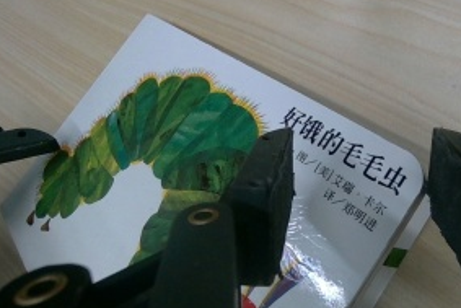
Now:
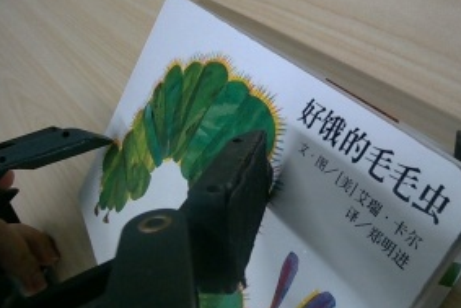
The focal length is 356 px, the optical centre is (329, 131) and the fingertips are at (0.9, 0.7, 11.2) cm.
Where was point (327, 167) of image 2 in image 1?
[307, 159]
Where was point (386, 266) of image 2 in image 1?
[358, 230]
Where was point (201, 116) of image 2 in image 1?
[178, 122]
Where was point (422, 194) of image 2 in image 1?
[386, 175]
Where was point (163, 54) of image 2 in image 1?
[135, 68]
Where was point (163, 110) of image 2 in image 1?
[133, 117]
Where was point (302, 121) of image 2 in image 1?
[284, 124]
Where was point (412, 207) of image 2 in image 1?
[379, 185]
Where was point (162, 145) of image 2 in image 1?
[129, 150]
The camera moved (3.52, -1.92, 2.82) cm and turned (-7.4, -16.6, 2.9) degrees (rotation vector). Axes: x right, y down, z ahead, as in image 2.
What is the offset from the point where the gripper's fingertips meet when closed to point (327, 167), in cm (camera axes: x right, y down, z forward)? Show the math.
Same point in image 1: (307, 159)
Lens distortion: small
With the camera's turn undone = (307, 159) rotated by (7.4, 16.6, -2.9) degrees = (412, 111)
Shift in x = 412 − 327 = 85 px
Pixels from centre = 412 − 329 = 83 px
Depth = (focal length × move right − pixels from centre × move ahead) / shift = (356 × 3.52 − 83 × 2.82) / 85 = (1253.12 − 234.06) / 85 = 1019.06 / 85 = 12.0 cm
Right of the camera = (x − centre x) × depth / focal length = (327 − 329) × 12.0 / 356 = -0.1 cm
Down from the camera = (y − centre y) × depth / focal length = (167 − 131) × 12.0 / 356 = 1.2 cm
Offset = (right, down, depth) − fingertips = (-0.1, 1.2, 12.0) − (0.9, 0.7, 11.2) = (-1.0, 0.5, 0.8) cm
If I closed now, would that point be between the fingertips? maybe
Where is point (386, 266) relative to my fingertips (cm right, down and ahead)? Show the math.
Same point in image 1: (358, 230)
Lens distortion: small
With the camera's turn undone = (358, 230) rotated by (7.4, 16.6, -2.9) degrees = (469, 182)
Shift in y = 182 − 266 = -84 px
Pixels from centre = 182 − 131 = 51 px
Depth = (focal length × move down − pixels from centre × move ahead) / shift = (356 × (-1.92) − 51 × 2.82) / (-84) = (-683.52 − 143.82) / (-84) = -827.34 / (-84) = 9.8 cm
Right of the camera = (x − centre x) × depth / focal length = (386 − 329) × 9.8 / 356 = 1.6 cm
Down from the camera = (y − centre y) × depth / focal length = (266 − 131) × 9.8 / 356 = 3.7 cm
Offset = (right, down, depth) − fingertips = (1.6, 3.7, 9.8) − (0.9, 0.7, 11.2) = (0.7, 3.0, -1.4) cm
If I closed now, would that point be between the fingertips? no
